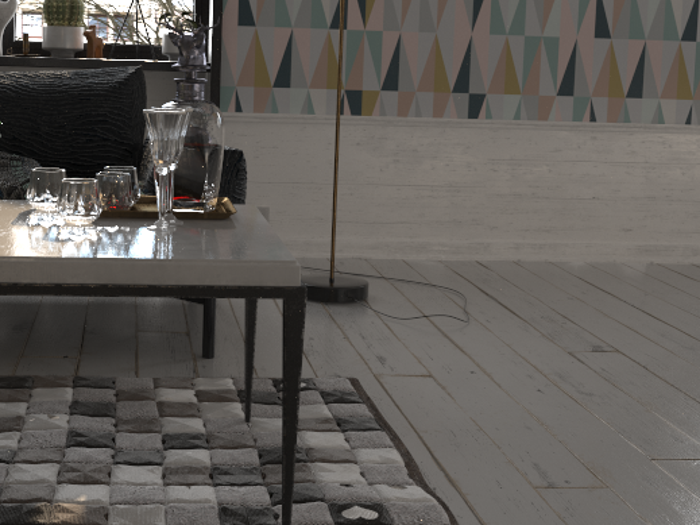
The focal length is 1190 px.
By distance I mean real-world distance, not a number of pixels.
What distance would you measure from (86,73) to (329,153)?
1.43m

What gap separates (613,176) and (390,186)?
0.96m

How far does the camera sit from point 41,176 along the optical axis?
2.39m

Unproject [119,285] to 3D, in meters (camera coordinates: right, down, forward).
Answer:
(-0.37, 0.04, 1.92)

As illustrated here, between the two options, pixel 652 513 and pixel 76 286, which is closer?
pixel 76 286

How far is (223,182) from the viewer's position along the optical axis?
324cm

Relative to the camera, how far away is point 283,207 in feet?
16.2

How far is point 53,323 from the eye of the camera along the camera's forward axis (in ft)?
11.9

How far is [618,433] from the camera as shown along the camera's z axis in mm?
2862

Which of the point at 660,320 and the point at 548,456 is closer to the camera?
the point at 548,456

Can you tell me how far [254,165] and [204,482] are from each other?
106 inches

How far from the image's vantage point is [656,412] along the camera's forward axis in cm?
305

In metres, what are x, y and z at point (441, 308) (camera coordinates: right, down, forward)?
(0.31, 0.15, 4.12)

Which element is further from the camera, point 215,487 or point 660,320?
point 660,320

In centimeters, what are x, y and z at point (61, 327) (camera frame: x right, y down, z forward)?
(-87, 20, 358)

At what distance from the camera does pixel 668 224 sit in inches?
207

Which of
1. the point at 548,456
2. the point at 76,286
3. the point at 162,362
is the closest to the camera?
the point at 76,286

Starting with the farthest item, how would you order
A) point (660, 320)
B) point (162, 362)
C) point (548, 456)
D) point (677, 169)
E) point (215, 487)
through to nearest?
point (677, 169) → point (660, 320) → point (162, 362) → point (548, 456) → point (215, 487)

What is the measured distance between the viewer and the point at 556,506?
2383mm

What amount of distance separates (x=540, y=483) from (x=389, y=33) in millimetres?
2776

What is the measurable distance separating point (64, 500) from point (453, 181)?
3.11m

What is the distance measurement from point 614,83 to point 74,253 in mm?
3597

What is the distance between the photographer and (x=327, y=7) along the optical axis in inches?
190
